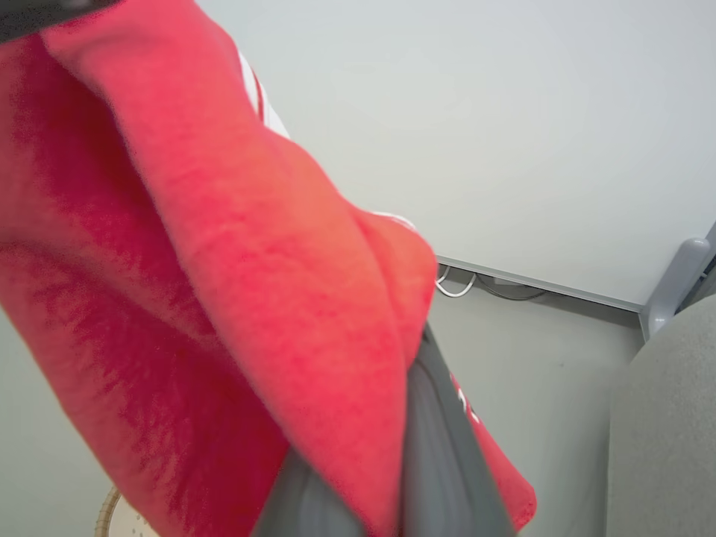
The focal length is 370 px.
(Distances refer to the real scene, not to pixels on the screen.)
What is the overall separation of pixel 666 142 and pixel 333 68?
53.6cm

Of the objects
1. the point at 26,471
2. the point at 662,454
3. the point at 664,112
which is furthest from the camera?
the point at 26,471

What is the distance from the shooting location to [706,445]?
247mm

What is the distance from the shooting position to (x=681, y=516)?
238 mm

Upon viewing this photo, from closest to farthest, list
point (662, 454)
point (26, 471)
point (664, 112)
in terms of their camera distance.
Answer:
point (662, 454)
point (664, 112)
point (26, 471)

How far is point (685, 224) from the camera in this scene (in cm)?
52.0

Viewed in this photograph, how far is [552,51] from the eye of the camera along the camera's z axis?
473 mm

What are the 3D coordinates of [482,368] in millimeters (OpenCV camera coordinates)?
(225, 181, 646)

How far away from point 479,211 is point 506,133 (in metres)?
0.152

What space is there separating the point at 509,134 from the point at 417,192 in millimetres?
202

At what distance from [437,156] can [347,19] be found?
0.262 meters

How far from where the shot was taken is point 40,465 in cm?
55.9

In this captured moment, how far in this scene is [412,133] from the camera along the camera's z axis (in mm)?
637

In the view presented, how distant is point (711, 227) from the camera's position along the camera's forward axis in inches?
19.91

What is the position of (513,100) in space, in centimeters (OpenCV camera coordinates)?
(23.6, -25.7, 53.3)

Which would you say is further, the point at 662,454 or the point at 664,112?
the point at 664,112

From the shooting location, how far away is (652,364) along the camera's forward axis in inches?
14.64

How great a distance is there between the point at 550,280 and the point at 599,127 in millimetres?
300

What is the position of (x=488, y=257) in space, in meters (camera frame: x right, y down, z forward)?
(0.264, -0.022, 0.723)

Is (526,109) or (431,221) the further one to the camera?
(431,221)

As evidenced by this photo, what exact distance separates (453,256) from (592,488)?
0.456 m

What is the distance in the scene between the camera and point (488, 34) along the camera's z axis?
497 mm

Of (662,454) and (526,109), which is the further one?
(526,109)
